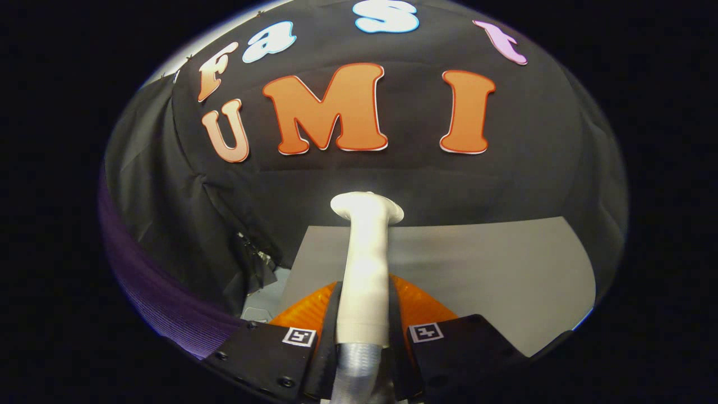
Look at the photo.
From the viewpoint of this photo, pixel (363, 334) is 2.8 inches away.
From the camera's viewpoint, the farther of pixel (486, 249) and pixel (442, 156) is pixel (442, 156).
Of pixel (393, 333) and pixel (390, 303), the more remote from the camera is pixel (390, 303).
